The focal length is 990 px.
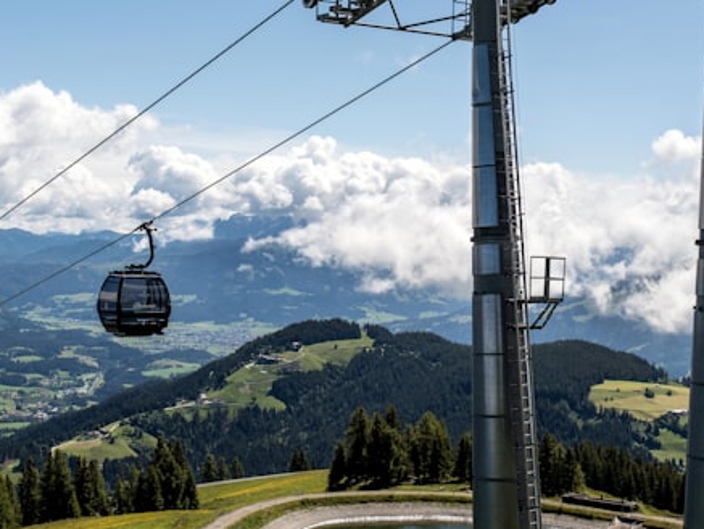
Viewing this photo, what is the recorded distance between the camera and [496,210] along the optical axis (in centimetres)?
2471

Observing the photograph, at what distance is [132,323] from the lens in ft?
111

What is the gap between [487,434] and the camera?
25.0 m

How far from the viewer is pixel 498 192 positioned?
81.3 ft

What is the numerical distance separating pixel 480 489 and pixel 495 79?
10.0m

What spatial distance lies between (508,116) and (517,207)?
222 cm

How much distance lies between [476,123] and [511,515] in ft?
31.2

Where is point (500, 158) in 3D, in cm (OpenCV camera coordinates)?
(356, -263, 2478)

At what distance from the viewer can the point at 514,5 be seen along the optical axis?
2853 cm

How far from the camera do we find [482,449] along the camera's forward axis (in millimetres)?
25108

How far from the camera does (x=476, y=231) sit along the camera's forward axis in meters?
25.2

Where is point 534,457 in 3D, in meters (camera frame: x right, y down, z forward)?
(4.30, 4.61, 25.27)

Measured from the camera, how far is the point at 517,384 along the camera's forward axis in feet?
80.7

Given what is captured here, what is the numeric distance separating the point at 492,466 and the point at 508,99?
8924 mm

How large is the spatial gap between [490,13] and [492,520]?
12.3 metres

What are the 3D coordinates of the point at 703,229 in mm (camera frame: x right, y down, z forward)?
(7447, -813, 22523)

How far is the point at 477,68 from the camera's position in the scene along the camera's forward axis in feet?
82.0
